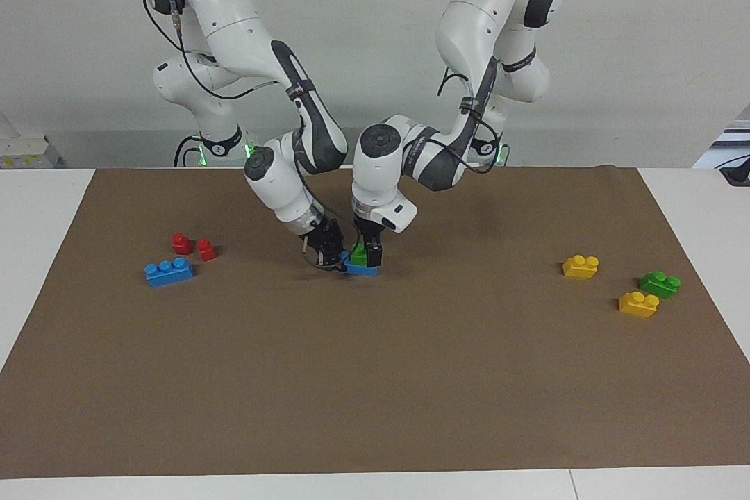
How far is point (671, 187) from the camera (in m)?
1.220
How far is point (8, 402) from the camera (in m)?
0.843
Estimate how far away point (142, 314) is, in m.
0.958
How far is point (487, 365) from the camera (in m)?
0.904
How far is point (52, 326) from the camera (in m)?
0.934
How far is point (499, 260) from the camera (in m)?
1.059
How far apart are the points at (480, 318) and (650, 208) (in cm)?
62.8
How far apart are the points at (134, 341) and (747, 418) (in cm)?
127.5
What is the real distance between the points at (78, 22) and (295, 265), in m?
1.251
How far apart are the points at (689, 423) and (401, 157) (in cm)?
77.9
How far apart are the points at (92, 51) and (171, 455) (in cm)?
149.9
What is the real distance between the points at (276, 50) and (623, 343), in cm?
94.4
